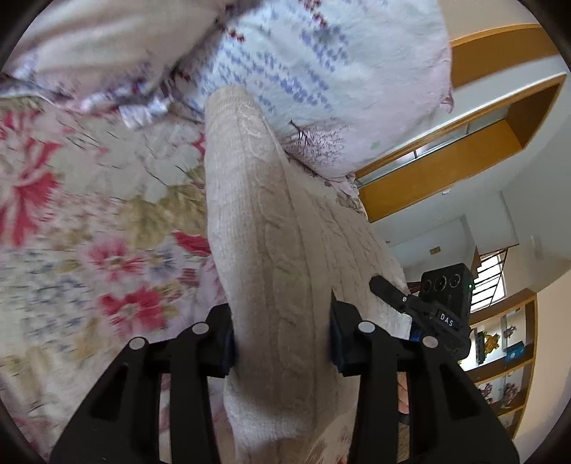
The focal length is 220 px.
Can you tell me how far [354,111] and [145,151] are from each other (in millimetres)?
263

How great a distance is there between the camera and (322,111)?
250 millimetres

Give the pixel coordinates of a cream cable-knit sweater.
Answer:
(249, 214)

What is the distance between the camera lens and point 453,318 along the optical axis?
15.5 centimetres

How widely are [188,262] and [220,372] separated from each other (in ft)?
0.335

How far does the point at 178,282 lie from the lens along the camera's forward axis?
13.7 cm

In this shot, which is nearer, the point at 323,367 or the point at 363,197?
the point at 323,367

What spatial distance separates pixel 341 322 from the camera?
0.084 meters

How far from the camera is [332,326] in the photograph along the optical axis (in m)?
0.085

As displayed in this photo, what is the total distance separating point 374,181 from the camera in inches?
64.02

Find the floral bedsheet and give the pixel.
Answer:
(89, 221)

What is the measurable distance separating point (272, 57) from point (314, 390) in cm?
26.7

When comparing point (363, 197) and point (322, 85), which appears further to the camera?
point (363, 197)

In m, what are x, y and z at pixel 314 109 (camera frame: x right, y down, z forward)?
(0.039, -0.158, 0.246)

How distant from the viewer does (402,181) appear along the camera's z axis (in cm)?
149.0

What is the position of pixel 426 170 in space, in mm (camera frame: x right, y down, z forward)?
(1082, -480, 1361)

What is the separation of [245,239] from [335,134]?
28.2cm

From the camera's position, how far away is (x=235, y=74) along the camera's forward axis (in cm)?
17.6

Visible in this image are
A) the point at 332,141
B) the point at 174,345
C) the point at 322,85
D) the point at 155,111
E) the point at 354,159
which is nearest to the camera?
the point at 174,345
